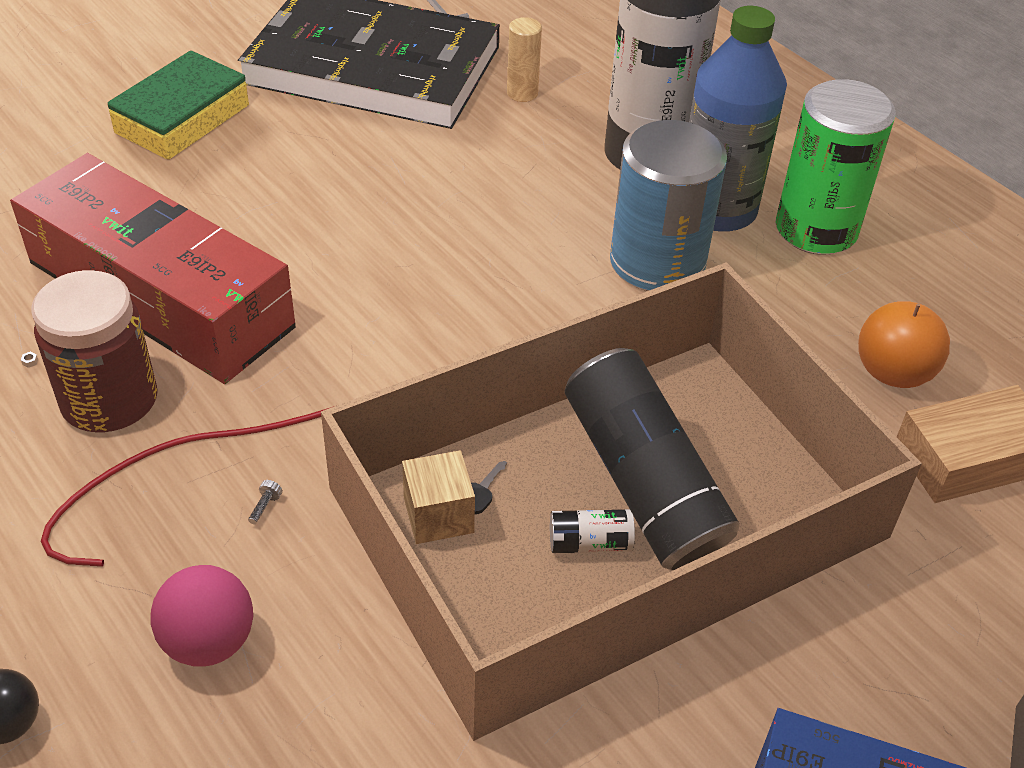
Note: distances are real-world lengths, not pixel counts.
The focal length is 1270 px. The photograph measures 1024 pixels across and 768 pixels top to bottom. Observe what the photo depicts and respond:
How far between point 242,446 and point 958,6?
213.8 cm

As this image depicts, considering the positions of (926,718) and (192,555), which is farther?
(192,555)

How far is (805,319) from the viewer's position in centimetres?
94.5

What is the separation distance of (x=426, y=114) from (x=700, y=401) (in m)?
0.380

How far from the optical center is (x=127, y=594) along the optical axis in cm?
76.2

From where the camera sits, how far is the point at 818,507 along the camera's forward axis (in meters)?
0.730

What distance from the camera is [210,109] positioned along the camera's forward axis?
3.481ft

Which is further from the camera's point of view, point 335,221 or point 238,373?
point 335,221

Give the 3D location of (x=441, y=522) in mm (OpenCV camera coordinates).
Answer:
(-43, 85, 777)

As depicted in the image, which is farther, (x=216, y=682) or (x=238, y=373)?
(x=238, y=373)

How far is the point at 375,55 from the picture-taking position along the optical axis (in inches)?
44.04

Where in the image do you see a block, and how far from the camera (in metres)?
(438, 497), 0.765 metres

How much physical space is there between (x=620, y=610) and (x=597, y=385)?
0.152 metres

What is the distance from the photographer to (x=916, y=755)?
627 millimetres

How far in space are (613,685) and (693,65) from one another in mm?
494

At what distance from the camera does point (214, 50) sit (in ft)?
3.804

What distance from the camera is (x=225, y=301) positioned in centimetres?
84.8

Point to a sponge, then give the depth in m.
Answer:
[178,104], 1.048 m

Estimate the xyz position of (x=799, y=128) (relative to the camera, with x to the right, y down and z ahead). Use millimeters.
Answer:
(213, -189, 942)
